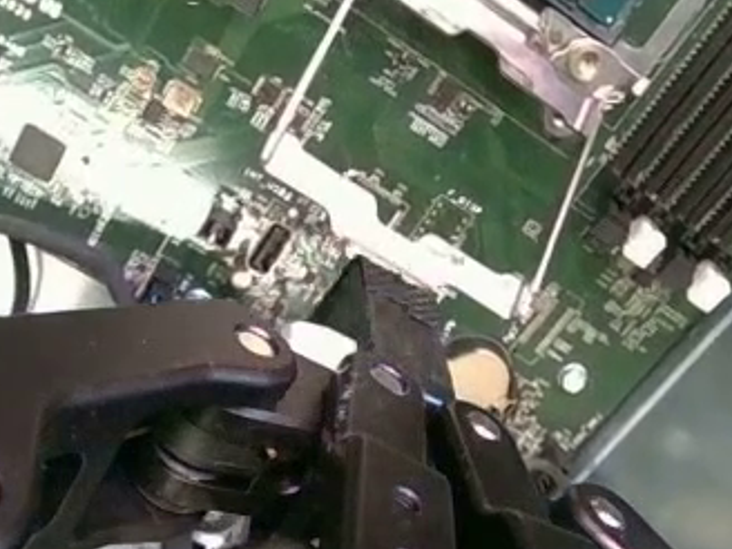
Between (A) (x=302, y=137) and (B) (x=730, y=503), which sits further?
(A) (x=302, y=137)

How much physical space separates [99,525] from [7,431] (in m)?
0.029

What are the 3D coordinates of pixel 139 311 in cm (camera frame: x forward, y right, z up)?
(10.9, -2.8, -0.5)

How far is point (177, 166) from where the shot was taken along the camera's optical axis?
217 mm

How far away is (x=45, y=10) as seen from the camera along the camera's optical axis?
0.665 ft

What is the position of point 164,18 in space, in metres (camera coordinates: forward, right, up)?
(0.205, -0.046, 0.058)

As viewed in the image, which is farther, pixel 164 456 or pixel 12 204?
pixel 12 204

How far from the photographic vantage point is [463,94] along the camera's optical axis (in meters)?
0.214

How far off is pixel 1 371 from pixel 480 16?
146 mm

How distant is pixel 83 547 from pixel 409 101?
14.2 centimetres

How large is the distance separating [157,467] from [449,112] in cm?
13.2

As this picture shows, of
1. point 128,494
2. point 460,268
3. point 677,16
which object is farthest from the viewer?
point 677,16

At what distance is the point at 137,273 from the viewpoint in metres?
0.226

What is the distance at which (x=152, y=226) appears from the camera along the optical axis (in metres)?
0.222

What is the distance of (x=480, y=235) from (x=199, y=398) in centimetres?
13.4

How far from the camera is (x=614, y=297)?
0.769 feet

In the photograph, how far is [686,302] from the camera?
0.236 m

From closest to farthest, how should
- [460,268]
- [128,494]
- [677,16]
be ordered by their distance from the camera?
[128,494] → [460,268] → [677,16]

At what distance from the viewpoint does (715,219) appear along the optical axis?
0.225 m

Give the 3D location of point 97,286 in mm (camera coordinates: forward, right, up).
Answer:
(242, -74, -3)

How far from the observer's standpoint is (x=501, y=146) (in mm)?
218

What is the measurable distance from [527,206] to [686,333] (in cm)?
5.8

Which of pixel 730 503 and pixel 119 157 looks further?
pixel 119 157
